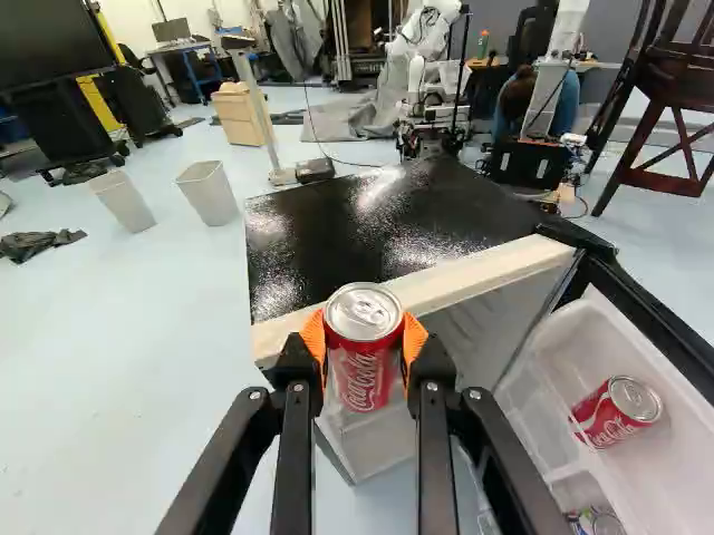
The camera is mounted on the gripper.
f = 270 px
(1) Which sits further from the lens, the point at 393,90 or the point at 666,186?
Solution: the point at 393,90
(2) Does the point at 566,266 appear deeper in the image than the point at 160,502?
Solution: no
(3) distance from camera to the point at 143,263? Give it in m.
Solution: 1.74 m
(4) Looking at this photo, is the point at 665,262 farther from the camera than the point at 83,377?
Solution: yes
